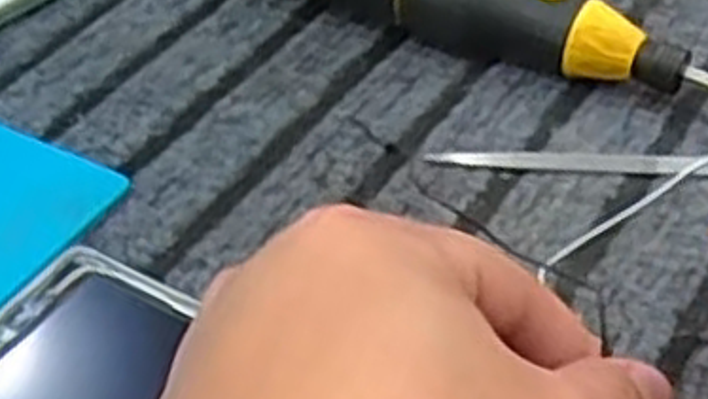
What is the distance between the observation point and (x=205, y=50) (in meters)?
0.436

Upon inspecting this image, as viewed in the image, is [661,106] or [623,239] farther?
[661,106]

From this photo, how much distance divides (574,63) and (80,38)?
176 millimetres

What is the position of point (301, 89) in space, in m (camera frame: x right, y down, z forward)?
(-0.017, -0.037, 0.418)

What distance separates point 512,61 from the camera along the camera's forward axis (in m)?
0.419

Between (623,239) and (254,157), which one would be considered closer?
(623,239)

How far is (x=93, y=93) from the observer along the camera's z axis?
0.424m

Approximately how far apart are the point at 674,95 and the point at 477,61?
6.7 centimetres

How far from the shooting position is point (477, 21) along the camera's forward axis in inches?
16.25

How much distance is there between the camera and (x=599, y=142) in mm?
390

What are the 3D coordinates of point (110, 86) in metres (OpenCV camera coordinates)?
(-0.083, -0.039, 0.426)

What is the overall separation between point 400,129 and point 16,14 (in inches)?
6.09

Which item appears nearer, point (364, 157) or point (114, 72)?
point (364, 157)

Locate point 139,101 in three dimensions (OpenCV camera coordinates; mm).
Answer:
(-72, -33, 419)

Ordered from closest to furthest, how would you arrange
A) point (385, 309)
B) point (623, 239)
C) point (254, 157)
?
point (385, 309) < point (623, 239) < point (254, 157)

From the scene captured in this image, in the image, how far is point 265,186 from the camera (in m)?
0.385

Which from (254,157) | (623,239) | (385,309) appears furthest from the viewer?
(254,157)

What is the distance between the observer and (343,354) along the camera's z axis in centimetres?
20.7

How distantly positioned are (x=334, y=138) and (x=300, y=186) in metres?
0.023

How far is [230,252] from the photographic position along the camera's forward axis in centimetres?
36.7

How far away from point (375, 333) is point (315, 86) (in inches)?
8.51

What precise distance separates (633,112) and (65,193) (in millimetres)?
180

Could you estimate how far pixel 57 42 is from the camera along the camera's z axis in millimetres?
445
